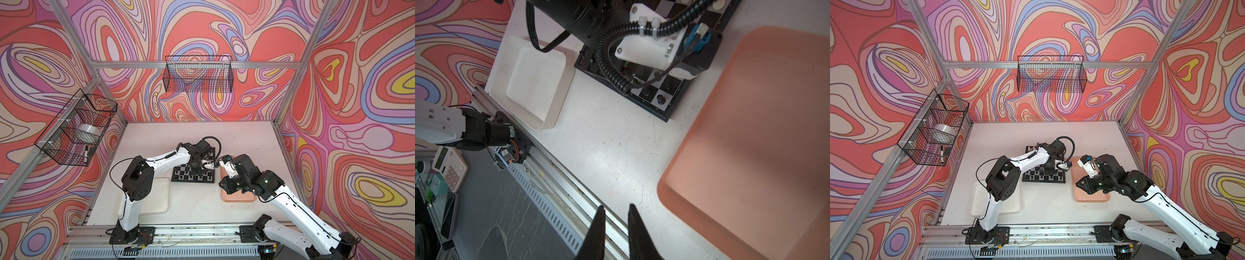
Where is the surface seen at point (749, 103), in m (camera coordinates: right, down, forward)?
(0.203, -0.038, 0.220)

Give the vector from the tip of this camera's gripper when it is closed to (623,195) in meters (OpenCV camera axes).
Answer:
(0.017, 0.072, 0.198)

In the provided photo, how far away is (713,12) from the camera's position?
0.769 ft

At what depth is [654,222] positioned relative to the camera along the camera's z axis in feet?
0.865

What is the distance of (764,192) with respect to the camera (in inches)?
8.07

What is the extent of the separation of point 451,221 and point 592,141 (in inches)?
25.91

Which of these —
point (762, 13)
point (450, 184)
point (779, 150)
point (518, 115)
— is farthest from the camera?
point (450, 184)

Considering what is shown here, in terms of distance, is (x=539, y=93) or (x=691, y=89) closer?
(x=691, y=89)

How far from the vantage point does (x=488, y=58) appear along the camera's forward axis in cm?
57.5

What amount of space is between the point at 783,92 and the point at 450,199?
0.988 m

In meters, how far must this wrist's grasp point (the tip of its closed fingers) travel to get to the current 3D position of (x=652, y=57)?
0.150

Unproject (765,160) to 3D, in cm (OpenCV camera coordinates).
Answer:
(21.4, 4.2, 20.7)

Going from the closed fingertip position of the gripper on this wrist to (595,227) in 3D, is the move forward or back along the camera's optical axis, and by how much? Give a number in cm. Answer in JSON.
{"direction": "back", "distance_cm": 2.2}

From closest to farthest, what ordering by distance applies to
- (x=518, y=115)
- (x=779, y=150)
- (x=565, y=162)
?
1. (x=779, y=150)
2. (x=565, y=162)
3. (x=518, y=115)

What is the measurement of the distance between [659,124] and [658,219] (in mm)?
159

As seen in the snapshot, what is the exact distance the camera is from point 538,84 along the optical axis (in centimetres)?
42.1

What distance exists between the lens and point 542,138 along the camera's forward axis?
1.315ft

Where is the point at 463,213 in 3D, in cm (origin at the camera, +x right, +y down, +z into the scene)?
(-55.1, 28.4, 52.6)

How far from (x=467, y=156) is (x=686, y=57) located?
0.771 metres

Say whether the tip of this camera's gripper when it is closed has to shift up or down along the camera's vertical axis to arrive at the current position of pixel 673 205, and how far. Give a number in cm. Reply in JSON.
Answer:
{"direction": "down", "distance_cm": 6.2}

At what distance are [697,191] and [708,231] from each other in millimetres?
51

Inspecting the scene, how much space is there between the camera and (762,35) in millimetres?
199

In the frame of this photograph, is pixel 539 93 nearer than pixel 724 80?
No

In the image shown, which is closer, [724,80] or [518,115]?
[724,80]

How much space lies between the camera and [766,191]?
20.4 centimetres

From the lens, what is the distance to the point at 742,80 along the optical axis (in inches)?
8.90

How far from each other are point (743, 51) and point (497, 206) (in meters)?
0.697
